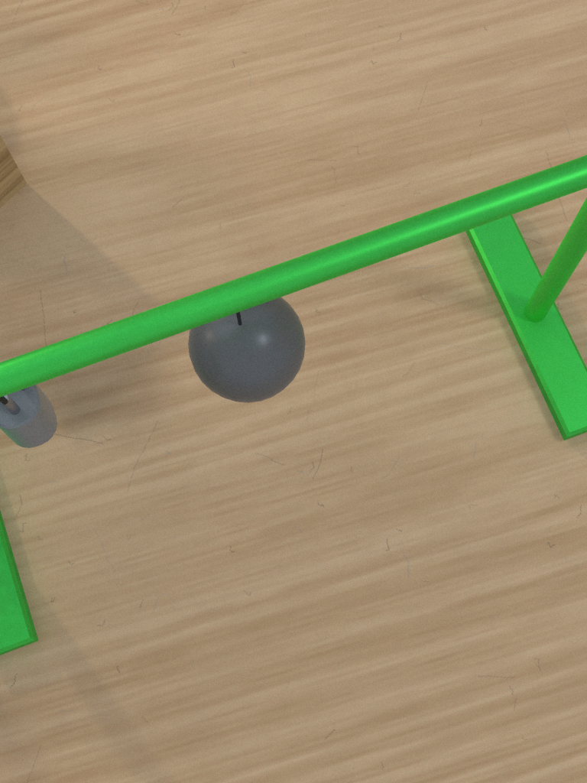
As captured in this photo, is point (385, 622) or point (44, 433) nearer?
point (44, 433)

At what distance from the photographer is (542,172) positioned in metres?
0.437

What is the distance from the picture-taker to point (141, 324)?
0.417 m

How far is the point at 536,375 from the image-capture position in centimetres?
61.8

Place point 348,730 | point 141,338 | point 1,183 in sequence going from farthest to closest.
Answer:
point 1,183, point 348,730, point 141,338

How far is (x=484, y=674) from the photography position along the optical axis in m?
0.574

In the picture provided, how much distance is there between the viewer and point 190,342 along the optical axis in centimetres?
47.6

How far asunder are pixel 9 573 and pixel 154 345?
0.164 meters

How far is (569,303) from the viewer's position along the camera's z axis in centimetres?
63.9

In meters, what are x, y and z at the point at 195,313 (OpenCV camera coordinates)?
(-0.041, -0.033, 0.419)

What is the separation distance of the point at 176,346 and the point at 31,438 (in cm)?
17.5

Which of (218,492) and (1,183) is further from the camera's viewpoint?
(1,183)

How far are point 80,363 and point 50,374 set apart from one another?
0.013 m

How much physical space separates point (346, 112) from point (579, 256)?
0.737ft

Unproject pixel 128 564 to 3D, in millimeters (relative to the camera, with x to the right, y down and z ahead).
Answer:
(-98, 103, 595)

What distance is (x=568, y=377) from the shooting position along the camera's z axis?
61.2 cm

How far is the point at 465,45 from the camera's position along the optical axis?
69.5 cm

